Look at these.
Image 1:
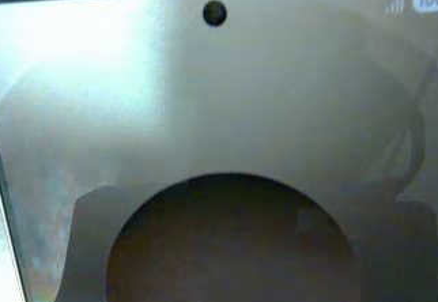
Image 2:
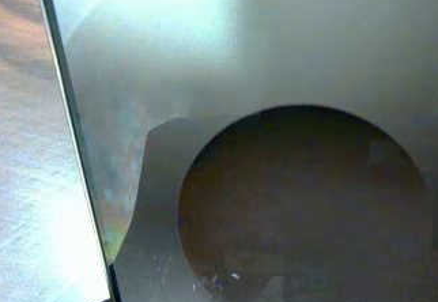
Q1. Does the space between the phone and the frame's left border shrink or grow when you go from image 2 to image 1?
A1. Shrink

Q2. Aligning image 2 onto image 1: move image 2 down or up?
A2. Down

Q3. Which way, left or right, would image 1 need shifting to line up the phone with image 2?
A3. Right

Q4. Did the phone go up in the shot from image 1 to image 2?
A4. Yes

